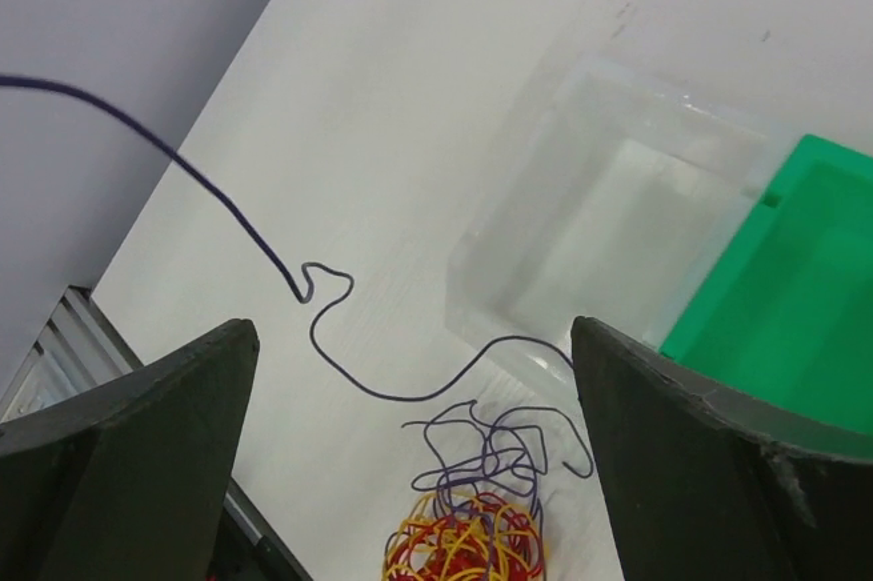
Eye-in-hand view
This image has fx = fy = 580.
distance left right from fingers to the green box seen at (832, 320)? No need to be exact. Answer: right: 23 cm
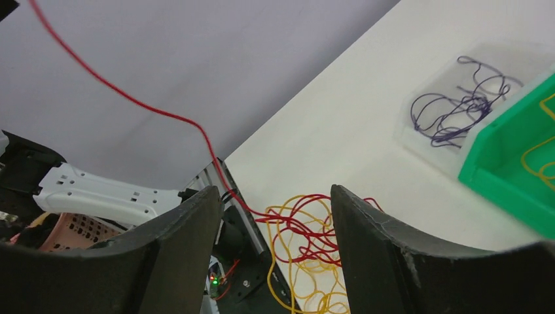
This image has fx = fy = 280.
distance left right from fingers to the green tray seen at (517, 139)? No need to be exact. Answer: right: 28 cm
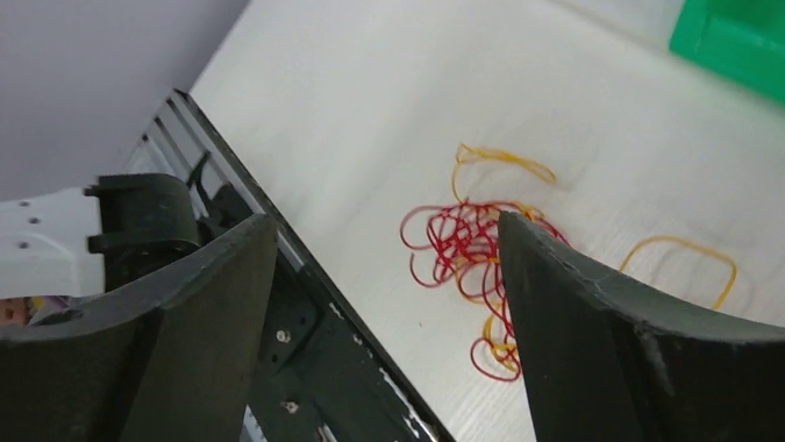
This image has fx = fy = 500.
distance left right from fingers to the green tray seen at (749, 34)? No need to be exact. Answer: right: 18 cm
